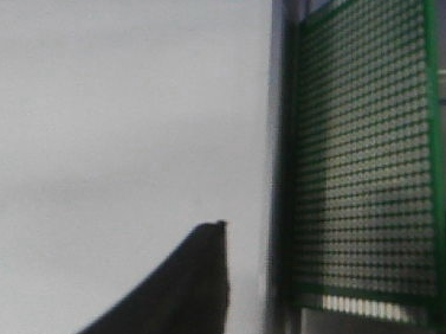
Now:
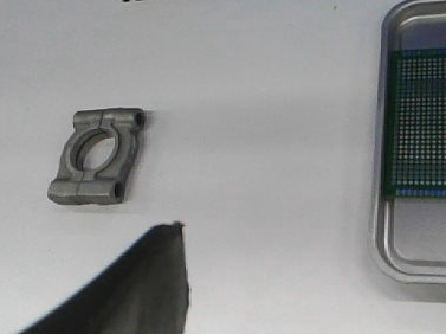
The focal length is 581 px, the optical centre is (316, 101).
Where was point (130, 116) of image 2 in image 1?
out of view
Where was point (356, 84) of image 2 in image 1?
[236, 81]
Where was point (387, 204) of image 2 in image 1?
[292, 318]
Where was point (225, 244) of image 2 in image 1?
out of view
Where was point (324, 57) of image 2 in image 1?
[182, 29]
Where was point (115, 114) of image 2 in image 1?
out of view
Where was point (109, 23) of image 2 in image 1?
out of view
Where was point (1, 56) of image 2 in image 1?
out of view
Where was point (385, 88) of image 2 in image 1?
[279, 98]
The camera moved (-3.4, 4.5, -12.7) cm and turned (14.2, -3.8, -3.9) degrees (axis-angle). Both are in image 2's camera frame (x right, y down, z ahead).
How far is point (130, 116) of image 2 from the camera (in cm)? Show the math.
Match in image 1: out of view, so can't triangulate
Depth by eye ~ 31.1 cm
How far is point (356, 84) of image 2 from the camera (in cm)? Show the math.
Match in image 1: (236, 81)
Lens distortion: small
Corrected for the turn = (236, 81) rotated by (-14.2, 3.8, 3.9) degrees = (270, 222)
Disparity in y = 222 - 84 = 138 px
Pixels from centre = 222 - 101 = 121 px
Depth = (focal length * move down - pixels from centre * move ahead) / disparity = (581 * 4.5 - 121 * (-12.7)) / 138 = (2614.5 - (-1536.7)) / 138 = 4151.2 / 138 = 30.1 cm
